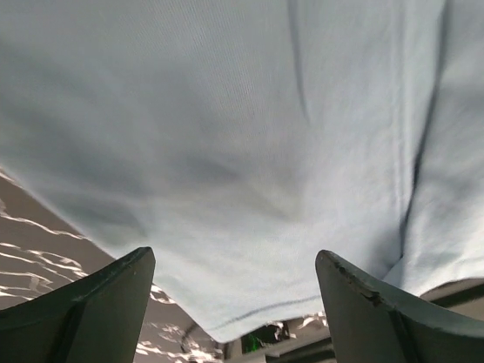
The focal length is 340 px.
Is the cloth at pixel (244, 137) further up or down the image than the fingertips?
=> up
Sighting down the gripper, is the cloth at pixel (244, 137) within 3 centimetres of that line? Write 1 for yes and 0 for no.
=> 0
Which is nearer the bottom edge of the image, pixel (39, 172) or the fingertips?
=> the fingertips
